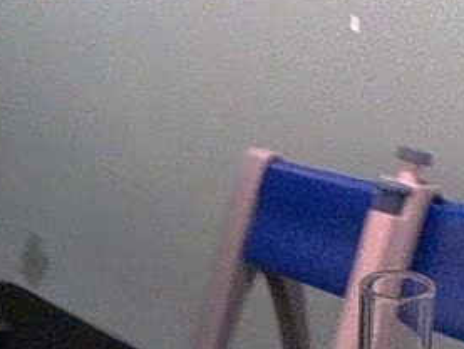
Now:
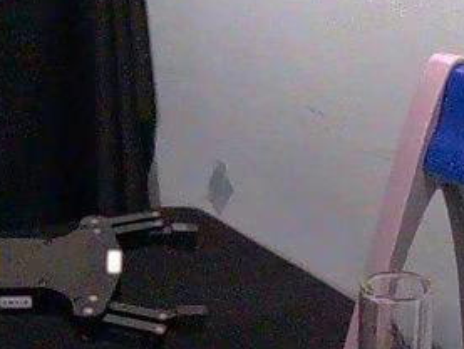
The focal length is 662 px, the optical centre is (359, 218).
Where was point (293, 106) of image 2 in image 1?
[113, 181]
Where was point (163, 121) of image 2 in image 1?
out of view
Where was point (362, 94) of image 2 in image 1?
[184, 172]
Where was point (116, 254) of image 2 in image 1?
out of view
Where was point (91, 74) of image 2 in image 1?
out of view
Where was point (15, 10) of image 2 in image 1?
out of view
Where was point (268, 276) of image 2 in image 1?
out of view
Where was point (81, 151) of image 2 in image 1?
out of view
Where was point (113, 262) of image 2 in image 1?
out of view
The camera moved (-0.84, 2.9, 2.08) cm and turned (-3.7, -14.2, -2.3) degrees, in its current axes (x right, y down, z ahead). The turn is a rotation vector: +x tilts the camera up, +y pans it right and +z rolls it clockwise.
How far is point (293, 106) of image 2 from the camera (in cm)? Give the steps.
Same point in image 1: (113, 181)
Lens distortion: small
Corrected for the turn = (113, 181) rotated by (3.7, 14.2, 2.3) degrees = (289, 135)
Disparity in y = 135 - 106 = 29 px
Pixels from centre = 135 - 218 = -83 px
Depth = (focal length * move down - pixels from centre * move ahead) / disparity = (662 * 2.9 - (-83) * 2.08) / 29 = (1919.8 - (-172.64)) / 29 = 2092.44 / 29 = 72.2 cm
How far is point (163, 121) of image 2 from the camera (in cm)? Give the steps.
Same point in image 1: out of view, so can't triangulate
Depth by eye ~ 100.7 cm
